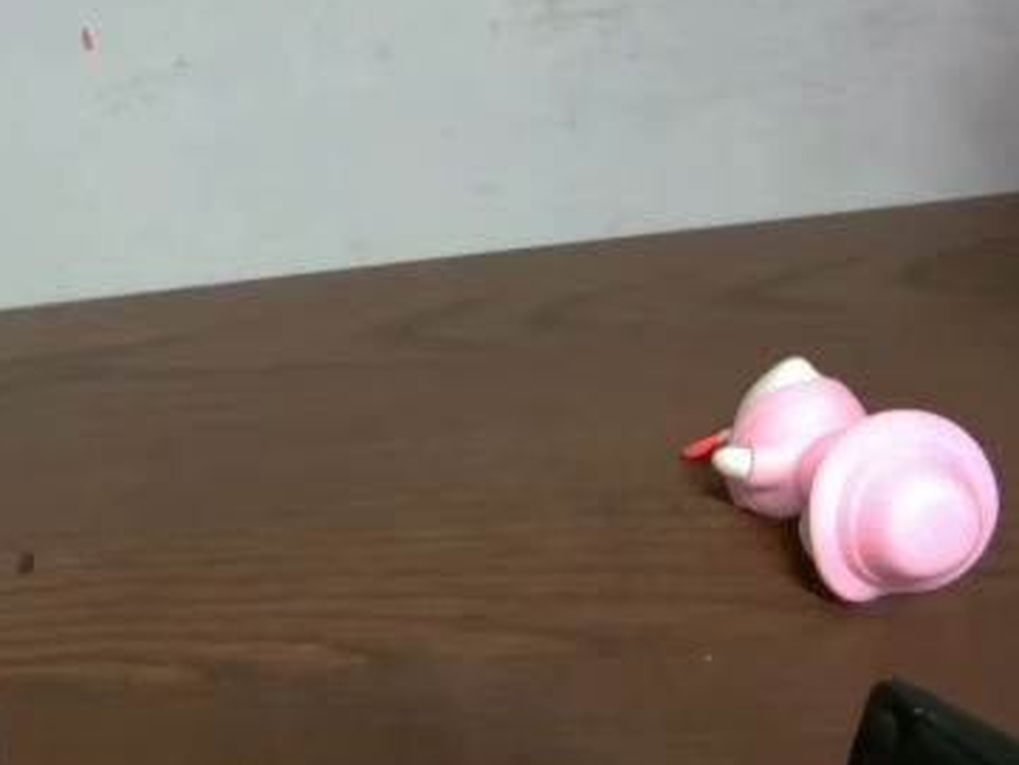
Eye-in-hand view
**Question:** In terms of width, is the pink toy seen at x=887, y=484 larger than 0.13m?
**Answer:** No.

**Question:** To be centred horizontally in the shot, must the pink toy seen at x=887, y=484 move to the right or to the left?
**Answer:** Left.

